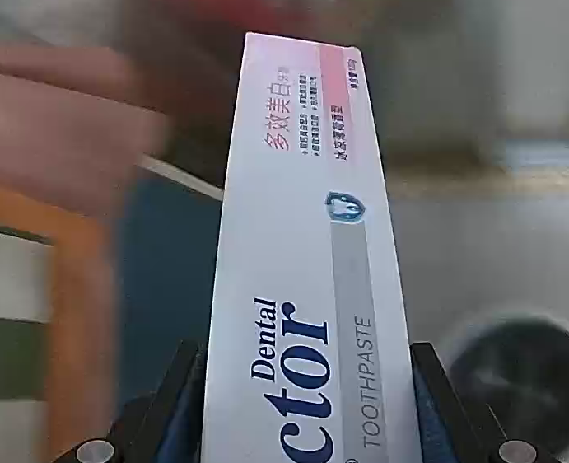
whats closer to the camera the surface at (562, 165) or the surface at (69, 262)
the surface at (69, 262)
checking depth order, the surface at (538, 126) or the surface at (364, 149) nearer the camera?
the surface at (364, 149)
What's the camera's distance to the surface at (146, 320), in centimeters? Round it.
65 centimetres
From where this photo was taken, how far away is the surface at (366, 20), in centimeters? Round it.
49 centimetres
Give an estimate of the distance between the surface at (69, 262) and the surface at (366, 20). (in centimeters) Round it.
38 centimetres
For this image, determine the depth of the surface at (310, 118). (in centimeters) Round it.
18 centimetres
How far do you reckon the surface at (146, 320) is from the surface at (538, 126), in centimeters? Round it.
70 centimetres
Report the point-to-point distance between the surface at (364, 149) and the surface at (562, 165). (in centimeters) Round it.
80 centimetres
